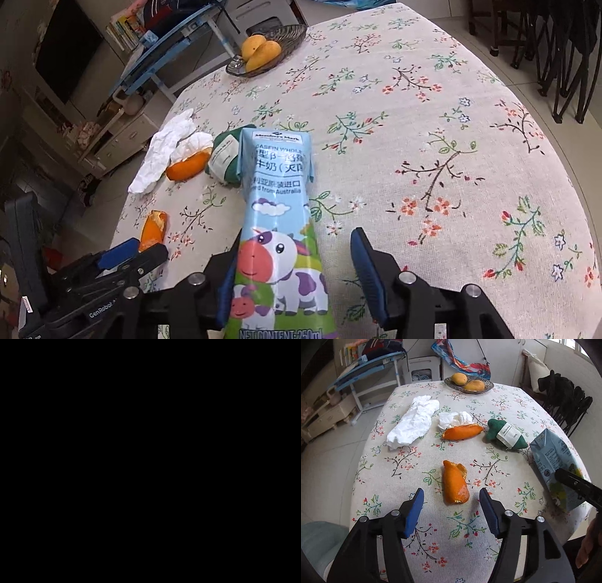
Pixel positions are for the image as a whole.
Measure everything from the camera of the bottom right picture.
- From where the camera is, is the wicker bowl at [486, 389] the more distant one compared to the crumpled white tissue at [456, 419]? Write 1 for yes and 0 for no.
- 1
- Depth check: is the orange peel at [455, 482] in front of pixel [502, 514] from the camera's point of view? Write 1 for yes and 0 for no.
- 0
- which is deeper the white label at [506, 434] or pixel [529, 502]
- the white label at [506, 434]
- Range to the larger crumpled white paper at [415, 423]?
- 15.9 cm
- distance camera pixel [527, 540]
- 5.4 cm
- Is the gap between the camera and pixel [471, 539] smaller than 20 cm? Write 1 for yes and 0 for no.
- 1
